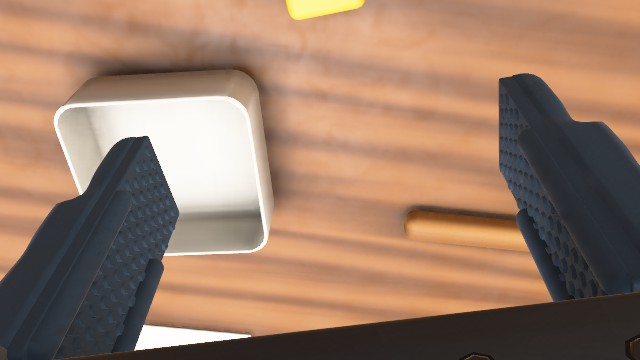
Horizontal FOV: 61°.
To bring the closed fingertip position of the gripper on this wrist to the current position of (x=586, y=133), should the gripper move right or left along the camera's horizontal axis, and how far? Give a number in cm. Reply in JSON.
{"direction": "right", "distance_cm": 5.2}

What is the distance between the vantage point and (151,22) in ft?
1.203

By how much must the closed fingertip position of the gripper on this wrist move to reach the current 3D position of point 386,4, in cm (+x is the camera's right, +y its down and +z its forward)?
(4.2, -10.7, 20.3)

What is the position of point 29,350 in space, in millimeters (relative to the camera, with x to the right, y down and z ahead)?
(-48, 28, 90)

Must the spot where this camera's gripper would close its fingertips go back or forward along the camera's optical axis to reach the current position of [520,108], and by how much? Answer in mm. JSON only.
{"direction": "back", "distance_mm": 28}

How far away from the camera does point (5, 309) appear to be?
0.319 feet

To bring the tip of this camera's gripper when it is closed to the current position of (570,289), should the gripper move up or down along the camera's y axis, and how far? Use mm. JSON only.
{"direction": "down", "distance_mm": 29}

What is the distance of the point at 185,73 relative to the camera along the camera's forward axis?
0.376 meters

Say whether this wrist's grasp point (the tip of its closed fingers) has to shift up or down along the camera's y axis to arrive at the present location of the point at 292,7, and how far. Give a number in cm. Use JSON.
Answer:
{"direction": "up", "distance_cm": 9.1}

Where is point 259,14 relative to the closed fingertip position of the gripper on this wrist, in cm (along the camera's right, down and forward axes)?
(-4.2, -10.2, 20.8)

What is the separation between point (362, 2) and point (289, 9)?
4.2 centimetres

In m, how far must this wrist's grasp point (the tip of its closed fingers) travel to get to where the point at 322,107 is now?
0.249

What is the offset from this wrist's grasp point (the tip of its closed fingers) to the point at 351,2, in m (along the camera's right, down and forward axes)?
(0.016, -0.093, 0.157)

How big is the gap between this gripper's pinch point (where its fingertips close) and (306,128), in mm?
257

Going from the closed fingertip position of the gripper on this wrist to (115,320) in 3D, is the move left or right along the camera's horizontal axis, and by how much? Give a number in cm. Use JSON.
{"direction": "left", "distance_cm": 4.6}

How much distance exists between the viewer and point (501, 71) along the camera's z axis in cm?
37.9

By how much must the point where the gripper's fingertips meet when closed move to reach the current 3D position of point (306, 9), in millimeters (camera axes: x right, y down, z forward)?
(-9, -90, 160)

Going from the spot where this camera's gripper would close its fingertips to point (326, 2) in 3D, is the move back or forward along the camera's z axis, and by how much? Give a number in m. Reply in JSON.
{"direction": "forward", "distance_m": 0.158}
